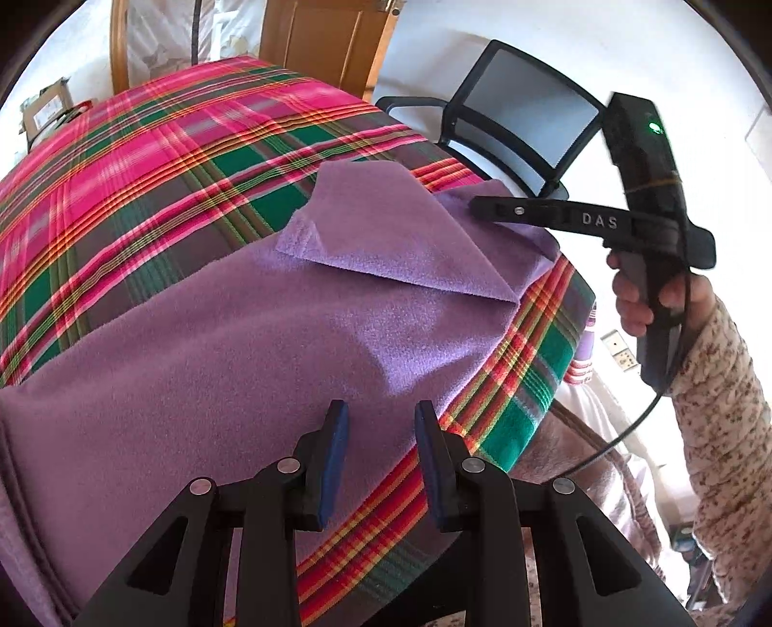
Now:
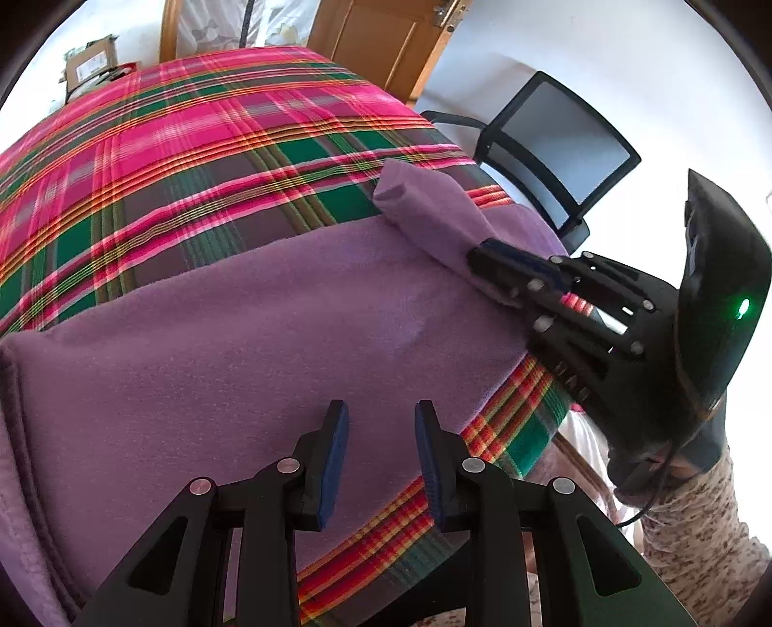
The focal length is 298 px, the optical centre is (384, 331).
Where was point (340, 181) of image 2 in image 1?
[275, 184]
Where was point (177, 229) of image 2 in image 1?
[121, 266]
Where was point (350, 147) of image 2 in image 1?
[286, 147]
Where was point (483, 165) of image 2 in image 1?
[451, 143]
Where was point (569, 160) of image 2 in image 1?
[536, 125]
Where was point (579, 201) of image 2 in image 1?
[554, 164]
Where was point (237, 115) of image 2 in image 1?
[175, 137]
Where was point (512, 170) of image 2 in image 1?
[480, 142]
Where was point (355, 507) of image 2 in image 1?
hidden
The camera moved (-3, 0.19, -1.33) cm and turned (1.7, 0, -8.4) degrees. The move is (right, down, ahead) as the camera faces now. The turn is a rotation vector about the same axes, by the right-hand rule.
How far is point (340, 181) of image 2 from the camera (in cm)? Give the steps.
Match in image 1: (275, 184)
Lens distortion: too large to triangulate
Estimated depth ≈ 20.5 cm
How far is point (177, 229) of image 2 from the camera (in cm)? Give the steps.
Match in image 1: (121, 266)
Lens distortion: too large to triangulate
Estimated depth ≈ 14.4 cm
